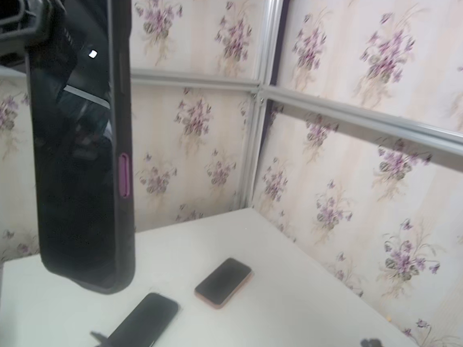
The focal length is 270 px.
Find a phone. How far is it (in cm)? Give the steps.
Pixel: (226, 280)
Endpoints: (213, 271), (234, 292)
Size in the image = √((234 - 213)² + (292 - 271)²) = 30 px
True size ≈ 7.0 cm
Depth = focal length · true size / size in the image = 270 · 7.0 / 30 = 63.0 cm
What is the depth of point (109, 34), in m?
0.124
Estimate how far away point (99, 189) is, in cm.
13.5
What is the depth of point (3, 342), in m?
0.459
